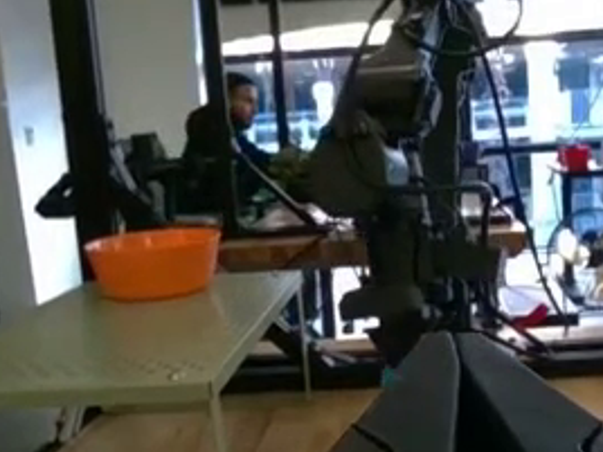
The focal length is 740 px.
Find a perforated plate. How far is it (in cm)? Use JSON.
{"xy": [91, 351], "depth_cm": 47.8}
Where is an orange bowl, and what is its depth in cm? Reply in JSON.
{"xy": [156, 264], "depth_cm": 63.4}
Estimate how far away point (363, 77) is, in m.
0.593
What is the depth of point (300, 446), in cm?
64.0
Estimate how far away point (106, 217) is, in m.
0.754
